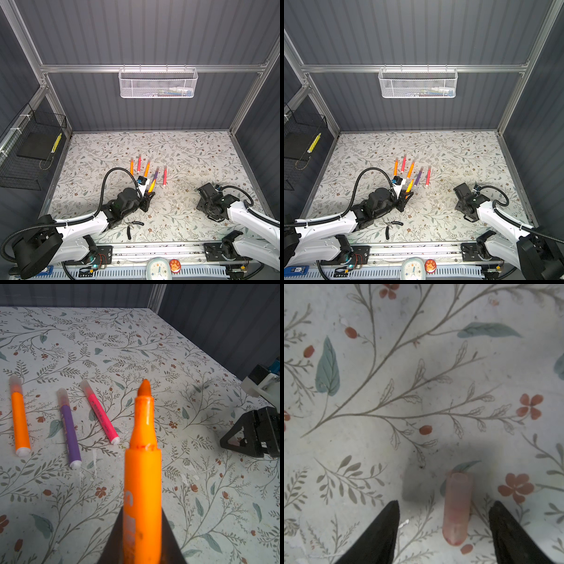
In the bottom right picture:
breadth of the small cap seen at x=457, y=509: 1.7 cm
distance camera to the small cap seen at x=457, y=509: 10.0 cm
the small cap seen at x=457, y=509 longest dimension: 4.7 cm
